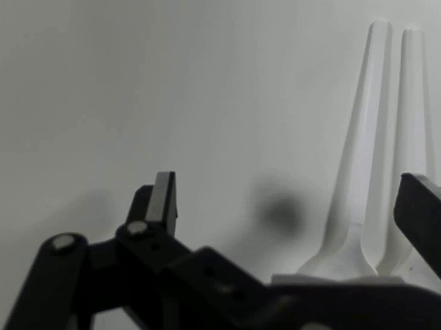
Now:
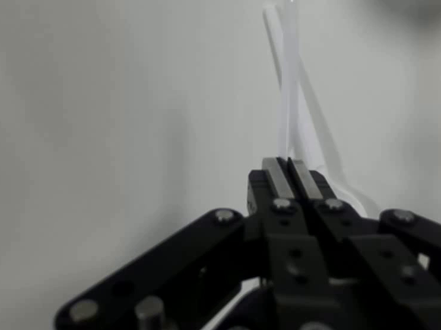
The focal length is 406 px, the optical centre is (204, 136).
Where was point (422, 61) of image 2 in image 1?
out of view
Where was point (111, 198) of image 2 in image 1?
hidden
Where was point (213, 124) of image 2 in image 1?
[305, 149]
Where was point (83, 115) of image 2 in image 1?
[153, 97]
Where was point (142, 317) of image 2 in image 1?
on the gripper
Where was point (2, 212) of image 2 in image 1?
[12, 188]
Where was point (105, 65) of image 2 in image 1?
[199, 43]
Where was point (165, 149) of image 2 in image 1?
[238, 164]
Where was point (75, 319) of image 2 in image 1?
on the gripper
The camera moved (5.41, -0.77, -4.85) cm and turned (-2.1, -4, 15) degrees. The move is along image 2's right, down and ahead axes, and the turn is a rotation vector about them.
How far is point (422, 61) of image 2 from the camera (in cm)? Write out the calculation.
In image 1: out of view, so can't triangulate
Depth by eye ≈ 23.0 cm
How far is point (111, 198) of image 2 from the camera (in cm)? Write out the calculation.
In image 1: hidden, so can't triangulate
Depth by eye ≈ 24.3 cm
